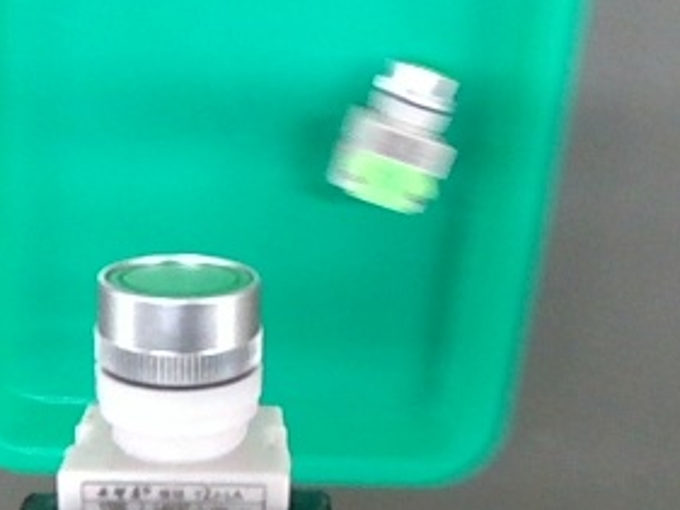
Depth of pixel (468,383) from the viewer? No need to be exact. The depth is 18 in.
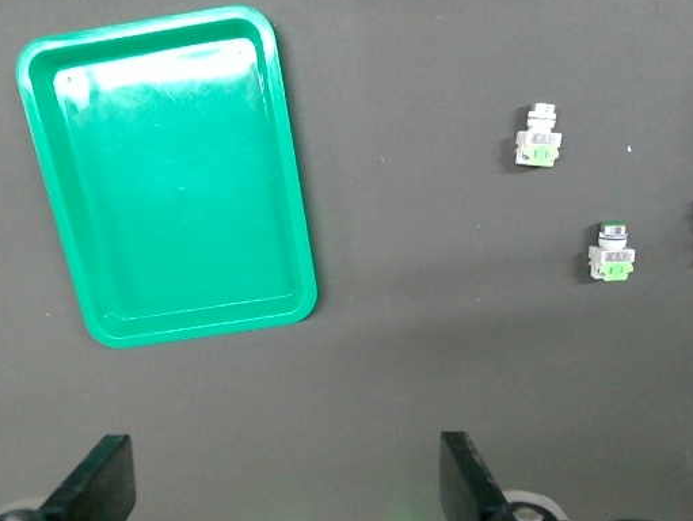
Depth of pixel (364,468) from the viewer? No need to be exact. The depth is 26 in.
